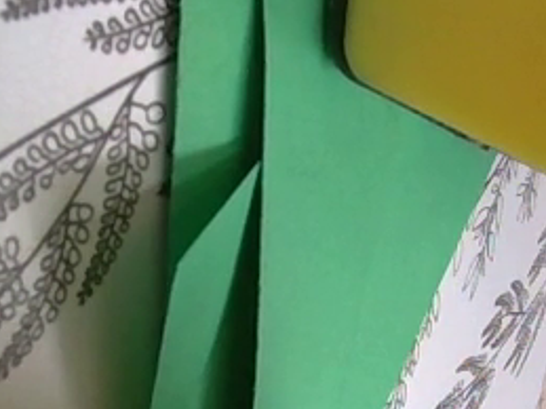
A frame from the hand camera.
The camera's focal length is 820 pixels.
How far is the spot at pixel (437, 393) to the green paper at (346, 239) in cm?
about 6.4 cm

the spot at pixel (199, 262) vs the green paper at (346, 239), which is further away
the green paper at (346, 239)

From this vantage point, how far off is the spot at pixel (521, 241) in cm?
about 17.3 cm

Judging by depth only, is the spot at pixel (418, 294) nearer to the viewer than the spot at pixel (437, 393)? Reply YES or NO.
YES

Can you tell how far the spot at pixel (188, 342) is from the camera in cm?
about 7.7 cm

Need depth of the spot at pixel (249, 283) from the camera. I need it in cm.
about 8.3 cm

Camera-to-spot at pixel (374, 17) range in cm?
about 7.8 cm

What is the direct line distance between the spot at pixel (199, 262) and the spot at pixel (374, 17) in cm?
about 2.8 cm

